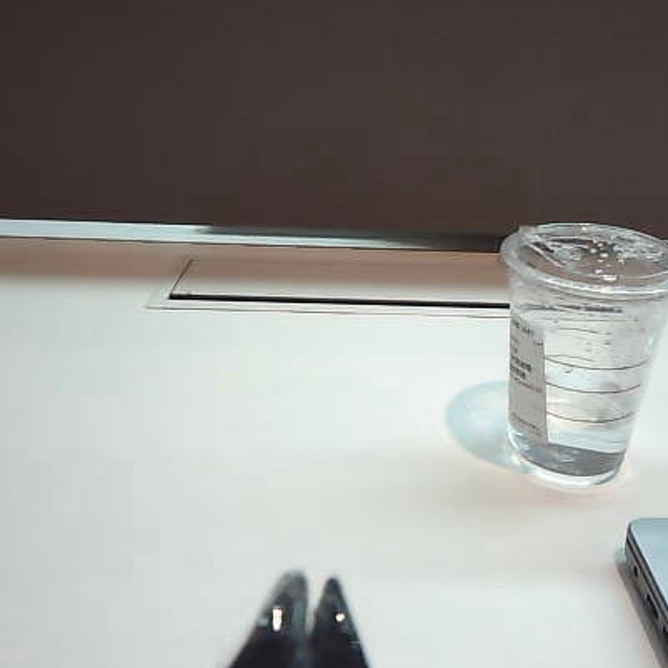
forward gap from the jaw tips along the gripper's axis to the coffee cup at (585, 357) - 0.252 m
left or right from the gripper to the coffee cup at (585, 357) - right
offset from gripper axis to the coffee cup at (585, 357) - right by 0.105 m / down by 0.126 m
